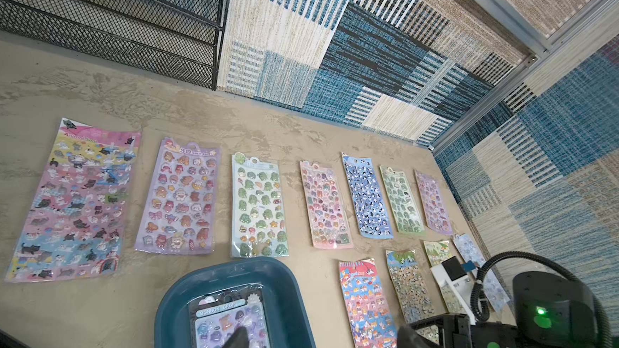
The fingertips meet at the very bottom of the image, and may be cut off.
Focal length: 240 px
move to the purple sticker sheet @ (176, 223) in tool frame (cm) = left 22.1, down 10.1, forward 24.1
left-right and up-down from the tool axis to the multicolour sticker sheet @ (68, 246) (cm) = left 30.9, down 8.7
